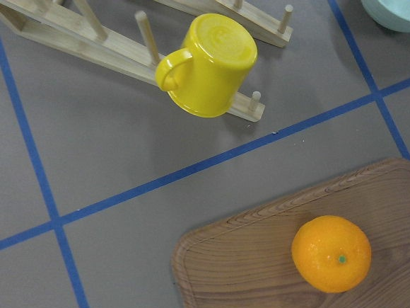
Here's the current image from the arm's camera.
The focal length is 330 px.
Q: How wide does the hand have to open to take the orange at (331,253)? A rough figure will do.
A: 7 centimeters
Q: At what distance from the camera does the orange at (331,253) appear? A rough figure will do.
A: 31 centimeters
